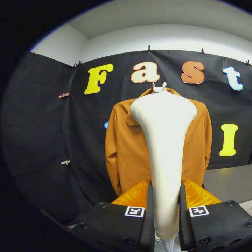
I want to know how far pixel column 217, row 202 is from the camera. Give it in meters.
Roughly 0.051m.
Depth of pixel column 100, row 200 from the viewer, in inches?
Roughly 39.1in.
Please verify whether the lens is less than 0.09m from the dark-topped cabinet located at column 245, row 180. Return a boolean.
False
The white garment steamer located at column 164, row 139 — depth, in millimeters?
Roughly 108mm.
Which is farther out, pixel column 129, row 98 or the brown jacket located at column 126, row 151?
Pixel column 129, row 98.
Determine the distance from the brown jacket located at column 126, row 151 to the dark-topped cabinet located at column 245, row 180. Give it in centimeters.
Roughly 52.2cm.
